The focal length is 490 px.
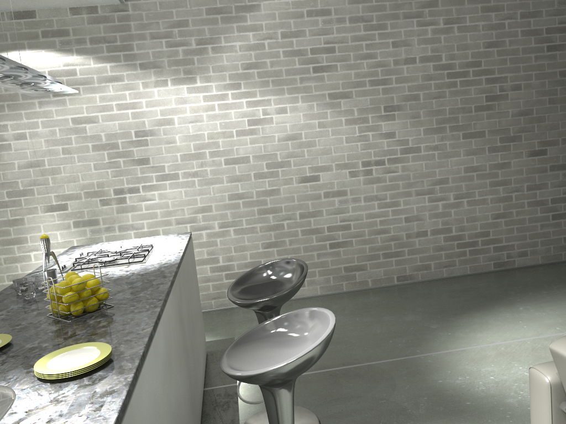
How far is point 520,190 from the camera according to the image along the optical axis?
5.15m

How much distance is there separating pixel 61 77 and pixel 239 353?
3676mm

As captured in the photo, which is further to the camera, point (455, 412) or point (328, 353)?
point (328, 353)

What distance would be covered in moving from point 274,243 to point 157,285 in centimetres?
265

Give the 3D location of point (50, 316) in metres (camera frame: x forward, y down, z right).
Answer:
(1.99, 0.43, -0.95)

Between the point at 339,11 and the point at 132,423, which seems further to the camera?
the point at 339,11

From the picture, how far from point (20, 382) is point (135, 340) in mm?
349

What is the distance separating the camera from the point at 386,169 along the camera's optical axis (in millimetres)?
4954

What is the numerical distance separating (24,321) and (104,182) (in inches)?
112

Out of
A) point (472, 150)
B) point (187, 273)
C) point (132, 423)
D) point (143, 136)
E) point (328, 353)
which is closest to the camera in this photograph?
point (132, 423)

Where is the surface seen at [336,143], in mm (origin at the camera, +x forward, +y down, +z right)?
(4863, -677, 529)

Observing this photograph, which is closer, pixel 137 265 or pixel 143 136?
pixel 137 265

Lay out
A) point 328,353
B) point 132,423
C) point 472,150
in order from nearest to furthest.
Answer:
point 132,423 < point 328,353 < point 472,150

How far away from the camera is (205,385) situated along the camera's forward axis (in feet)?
11.0

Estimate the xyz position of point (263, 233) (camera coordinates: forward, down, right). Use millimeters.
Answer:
(4886, 212, -196)

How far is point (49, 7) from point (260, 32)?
1898 millimetres

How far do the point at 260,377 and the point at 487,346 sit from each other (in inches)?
96.9

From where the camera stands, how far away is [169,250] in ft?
10.2

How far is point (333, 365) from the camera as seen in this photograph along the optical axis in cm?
346

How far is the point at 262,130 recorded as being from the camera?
15.6ft

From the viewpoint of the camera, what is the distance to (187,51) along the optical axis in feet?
15.1

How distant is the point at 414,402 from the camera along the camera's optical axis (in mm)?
2871

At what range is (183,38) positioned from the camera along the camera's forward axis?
180 inches
